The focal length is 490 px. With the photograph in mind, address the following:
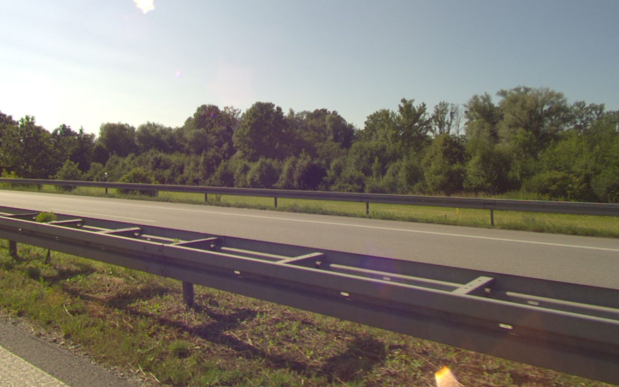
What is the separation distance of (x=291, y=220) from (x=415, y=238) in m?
4.63

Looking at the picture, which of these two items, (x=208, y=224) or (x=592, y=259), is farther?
(x=208, y=224)

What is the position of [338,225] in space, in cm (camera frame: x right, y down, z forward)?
(77, 85, 1385)

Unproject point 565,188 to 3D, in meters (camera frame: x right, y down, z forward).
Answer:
(18.43, -0.46, 38.40)

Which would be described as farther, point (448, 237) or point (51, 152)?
point (51, 152)

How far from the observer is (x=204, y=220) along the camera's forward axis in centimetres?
1410

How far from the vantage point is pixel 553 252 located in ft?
32.1

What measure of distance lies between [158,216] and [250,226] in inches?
150

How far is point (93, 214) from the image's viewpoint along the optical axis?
1499 centimetres

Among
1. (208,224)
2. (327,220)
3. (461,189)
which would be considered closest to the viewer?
(208,224)

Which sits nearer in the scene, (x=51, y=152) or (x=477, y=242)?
(x=477, y=242)

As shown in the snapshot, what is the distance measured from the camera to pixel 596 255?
943 centimetres

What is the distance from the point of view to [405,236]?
451 inches

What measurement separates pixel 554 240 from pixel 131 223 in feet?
33.2

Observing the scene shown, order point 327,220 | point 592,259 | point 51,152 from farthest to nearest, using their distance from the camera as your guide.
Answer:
point 51,152, point 327,220, point 592,259

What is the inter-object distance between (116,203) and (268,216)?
27.6 feet

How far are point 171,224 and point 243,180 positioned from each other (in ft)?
167

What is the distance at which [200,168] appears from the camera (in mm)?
74528

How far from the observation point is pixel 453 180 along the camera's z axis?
149ft

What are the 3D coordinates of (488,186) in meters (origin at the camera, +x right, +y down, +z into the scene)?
(14.70, -0.67, 43.03)

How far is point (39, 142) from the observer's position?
40936mm

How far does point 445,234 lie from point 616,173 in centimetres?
3129

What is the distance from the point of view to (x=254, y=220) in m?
14.7
